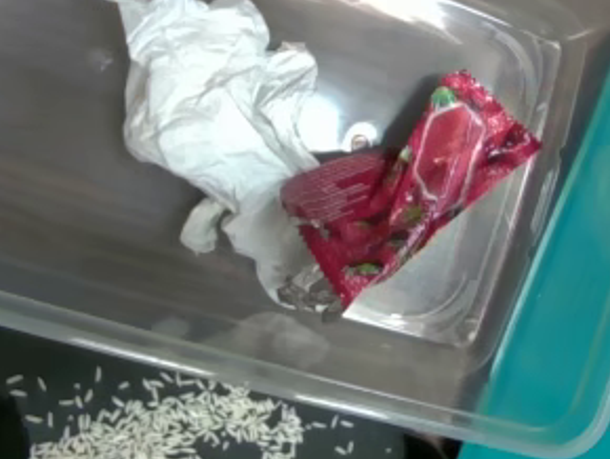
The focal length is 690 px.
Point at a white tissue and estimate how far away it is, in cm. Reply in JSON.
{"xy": [215, 91], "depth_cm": 26.1}
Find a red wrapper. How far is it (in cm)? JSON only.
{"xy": [375, 201], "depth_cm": 28.8}
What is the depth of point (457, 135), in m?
0.310
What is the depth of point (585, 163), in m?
0.332
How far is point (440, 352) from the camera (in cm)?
33.6
